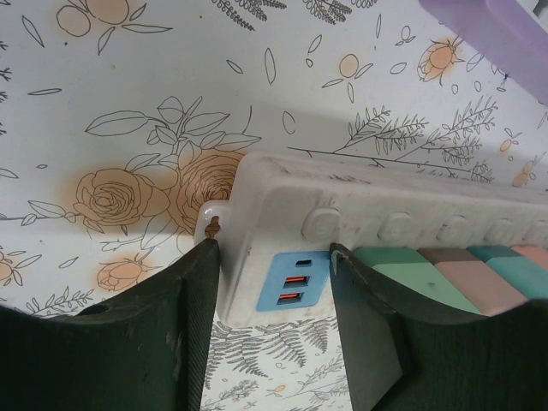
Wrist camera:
I'd like the distance from the camera to the green plug at (402, 274).
(1) 6 inches
(2) 11 inches

1

Estimate how far from the lens the spot at (348, 323) is.
(1) 9 inches
(2) 43 inches
(3) 4 inches
(4) 20 inches

3

Tell me the distance from the viewpoint to the spot at (372, 140).
(1) 13 inches
(2) 6 inches

2

